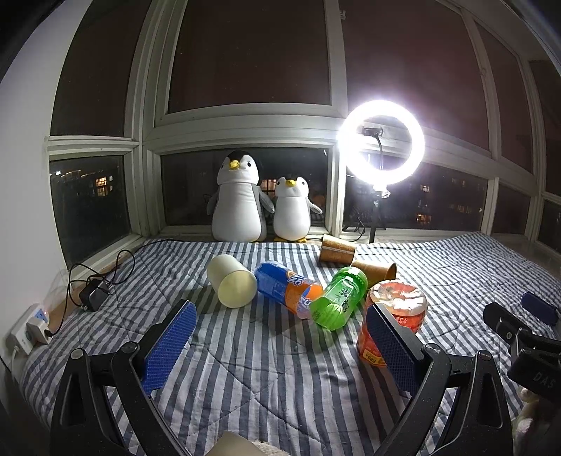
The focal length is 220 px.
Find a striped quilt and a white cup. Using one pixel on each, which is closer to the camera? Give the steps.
Striped quilt: pixel (258, 373), depth ≈ 23.6 cm
White cup: pixel (234, 284), depth ≈ 35.6 cm
Compare the depths: 23.6 < 35.6
Answer: striped quilt
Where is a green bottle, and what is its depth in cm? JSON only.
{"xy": [332, 309], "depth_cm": 30.0}
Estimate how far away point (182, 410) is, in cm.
16.6
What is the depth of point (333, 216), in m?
0.757
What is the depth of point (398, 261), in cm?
54.2
